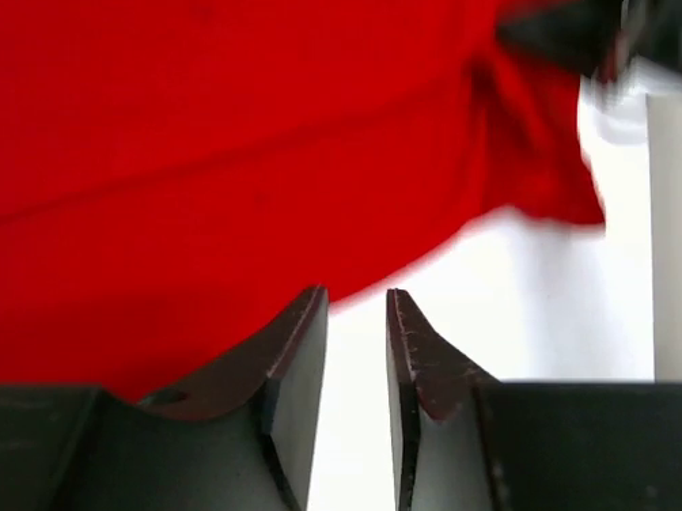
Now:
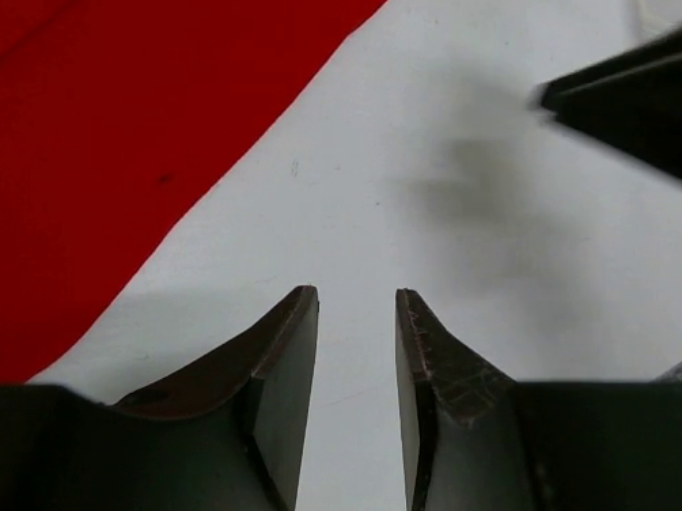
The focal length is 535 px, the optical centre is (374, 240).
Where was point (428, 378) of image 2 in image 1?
on the gripper
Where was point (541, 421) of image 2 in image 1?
on the gripper
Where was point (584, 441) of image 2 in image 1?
on the gripper
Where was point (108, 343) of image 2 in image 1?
hidden
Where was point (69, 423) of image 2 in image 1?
on the gripper
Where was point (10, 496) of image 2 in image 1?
on the gripper
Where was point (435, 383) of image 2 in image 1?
on the gripper
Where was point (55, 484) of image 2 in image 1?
on the gripper
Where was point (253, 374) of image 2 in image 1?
on the gripper
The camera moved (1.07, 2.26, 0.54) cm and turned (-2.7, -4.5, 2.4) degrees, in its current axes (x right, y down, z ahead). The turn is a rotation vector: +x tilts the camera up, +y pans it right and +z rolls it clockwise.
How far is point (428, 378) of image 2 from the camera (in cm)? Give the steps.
Match in image 1: it moves with the camera, so can't triangulate
Depth: about 8.3 cm
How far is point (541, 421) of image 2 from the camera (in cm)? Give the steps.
Match in image 1: it moves with the camera, so can't triangulate
Depth: about 3.3 cm
